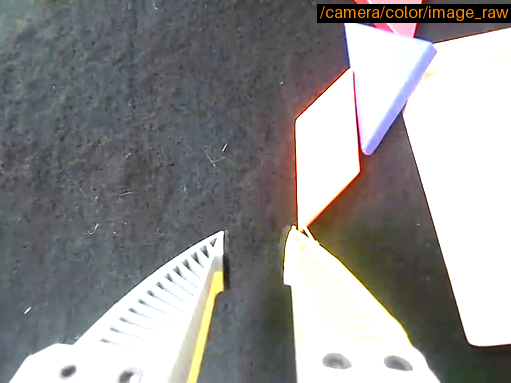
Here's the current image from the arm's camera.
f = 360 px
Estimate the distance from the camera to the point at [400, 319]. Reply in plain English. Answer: Roughly 13.4 cm from the viewpoint.
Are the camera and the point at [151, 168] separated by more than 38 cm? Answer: No
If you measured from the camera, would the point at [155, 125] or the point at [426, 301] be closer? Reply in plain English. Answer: The nearer one is the point at [426, 301].
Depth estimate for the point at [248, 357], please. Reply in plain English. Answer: Roughly 13.7 cm.
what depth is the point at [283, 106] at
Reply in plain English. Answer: The depth is 16.3 cm.
